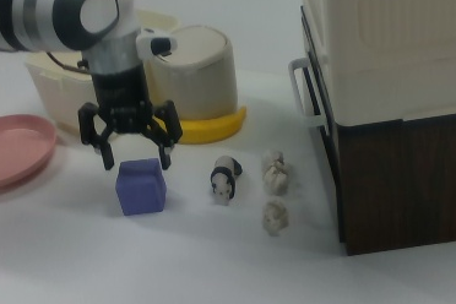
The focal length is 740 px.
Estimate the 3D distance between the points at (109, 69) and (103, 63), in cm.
1.2
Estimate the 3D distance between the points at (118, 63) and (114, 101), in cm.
5.9
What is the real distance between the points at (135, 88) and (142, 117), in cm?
4.8
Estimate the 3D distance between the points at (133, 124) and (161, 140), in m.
0.046
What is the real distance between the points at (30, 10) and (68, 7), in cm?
4.9
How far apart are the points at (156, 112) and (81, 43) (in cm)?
18.4
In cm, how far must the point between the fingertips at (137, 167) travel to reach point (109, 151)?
5.0
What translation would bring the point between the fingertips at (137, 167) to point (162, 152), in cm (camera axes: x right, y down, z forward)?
4.0, -2.4, -3.5
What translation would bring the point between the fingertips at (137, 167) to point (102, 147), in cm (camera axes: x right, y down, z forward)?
-5.2, -3.0, -0.8
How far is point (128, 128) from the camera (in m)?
1.075
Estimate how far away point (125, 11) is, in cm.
99.4
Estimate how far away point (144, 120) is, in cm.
106.3
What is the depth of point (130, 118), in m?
1.057
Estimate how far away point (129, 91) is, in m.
1.029
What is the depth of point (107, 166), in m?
1.113
